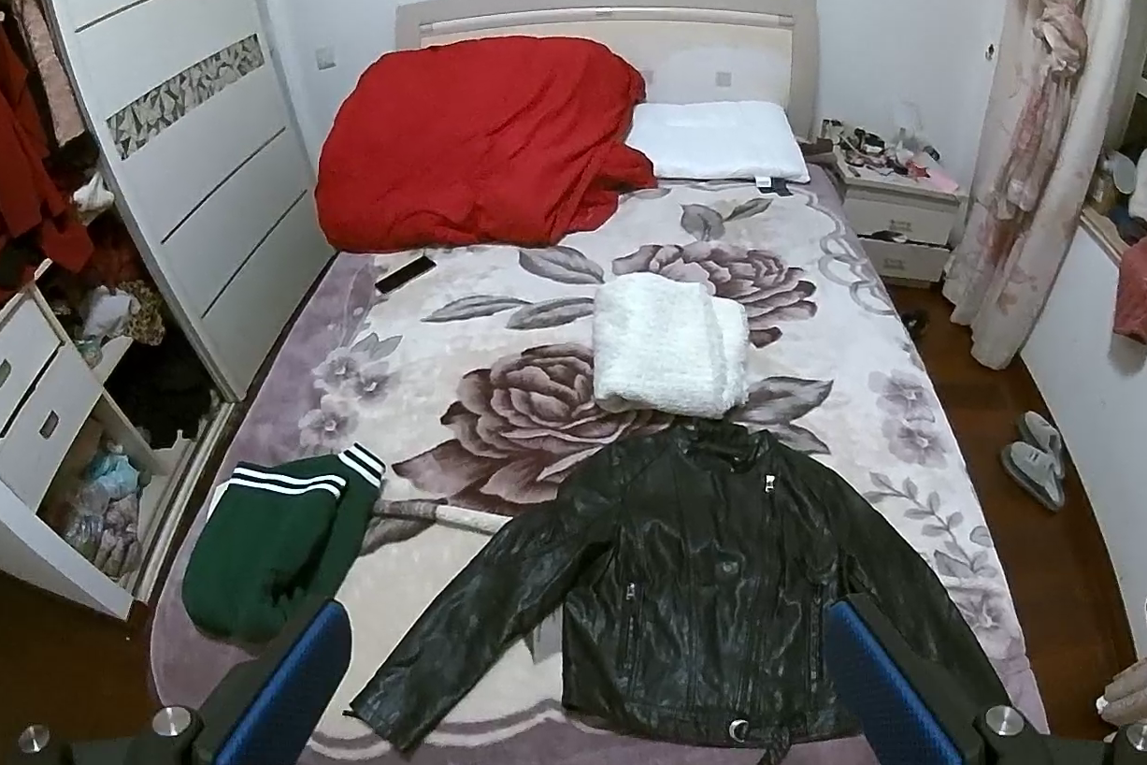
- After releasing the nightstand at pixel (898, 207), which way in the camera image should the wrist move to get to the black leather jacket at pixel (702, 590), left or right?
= left
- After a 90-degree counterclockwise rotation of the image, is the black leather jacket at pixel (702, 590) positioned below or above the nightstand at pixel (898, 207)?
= below
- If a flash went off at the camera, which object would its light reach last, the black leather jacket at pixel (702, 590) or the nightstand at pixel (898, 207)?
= the nightstand
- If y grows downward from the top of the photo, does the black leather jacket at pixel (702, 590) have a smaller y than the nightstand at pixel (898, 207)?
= no
